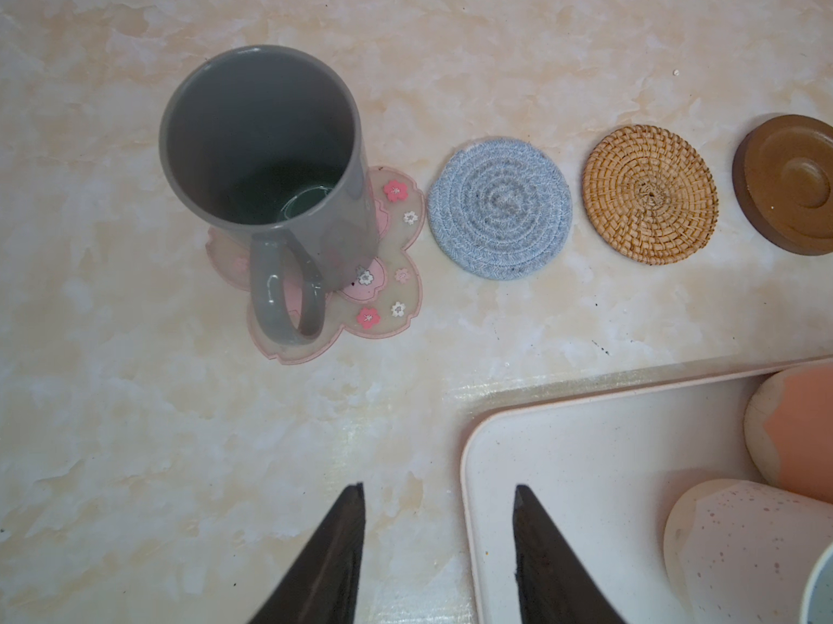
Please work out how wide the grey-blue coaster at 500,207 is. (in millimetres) approximately 105 millimetres
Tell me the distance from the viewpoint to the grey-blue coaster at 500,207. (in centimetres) approximately 27.1 centimetres
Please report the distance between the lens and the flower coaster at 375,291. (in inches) approximately 10.1 inches
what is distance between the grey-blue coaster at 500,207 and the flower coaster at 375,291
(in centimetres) approximately 10.8 centimetres
